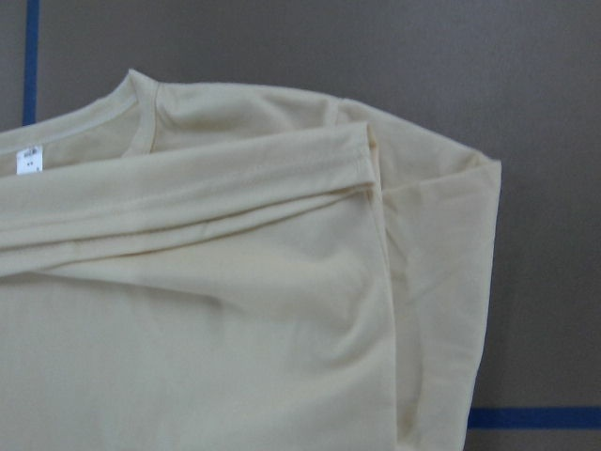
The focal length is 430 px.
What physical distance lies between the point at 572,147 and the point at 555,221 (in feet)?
0.124

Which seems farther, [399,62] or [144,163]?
[144,163]

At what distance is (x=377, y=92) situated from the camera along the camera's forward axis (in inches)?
9.28

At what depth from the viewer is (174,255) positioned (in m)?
0.243

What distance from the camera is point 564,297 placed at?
0.204m

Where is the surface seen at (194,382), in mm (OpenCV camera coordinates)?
(-57, 85, 232)

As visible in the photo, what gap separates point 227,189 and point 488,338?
0.154 m

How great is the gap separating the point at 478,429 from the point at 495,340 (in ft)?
0.139

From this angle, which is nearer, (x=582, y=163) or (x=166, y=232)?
(x=582, y=163)

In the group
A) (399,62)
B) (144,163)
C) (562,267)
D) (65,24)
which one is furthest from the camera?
(65,24)

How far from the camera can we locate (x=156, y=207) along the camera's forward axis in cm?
25.0

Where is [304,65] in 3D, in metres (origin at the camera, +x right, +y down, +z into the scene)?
(0.002, -0.090, 0.247)

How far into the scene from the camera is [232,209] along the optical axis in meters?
0.240

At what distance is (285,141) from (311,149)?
0.016 meters

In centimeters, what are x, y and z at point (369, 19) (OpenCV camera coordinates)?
(3.8, -11.4, 24.2)

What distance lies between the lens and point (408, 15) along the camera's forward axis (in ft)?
0.780

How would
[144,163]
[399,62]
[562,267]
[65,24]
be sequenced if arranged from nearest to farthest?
1. [562,267]
2. [399,62]
3. [144,163]
4. [65,24]

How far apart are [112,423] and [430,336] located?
0.580 ft

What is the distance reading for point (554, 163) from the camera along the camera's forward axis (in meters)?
0.212

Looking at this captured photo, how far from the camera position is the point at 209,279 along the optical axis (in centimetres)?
23.6

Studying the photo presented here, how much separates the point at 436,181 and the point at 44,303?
23.3 centimetres

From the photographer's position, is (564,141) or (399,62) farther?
(399,62)

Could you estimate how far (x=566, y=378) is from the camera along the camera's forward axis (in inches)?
7.84
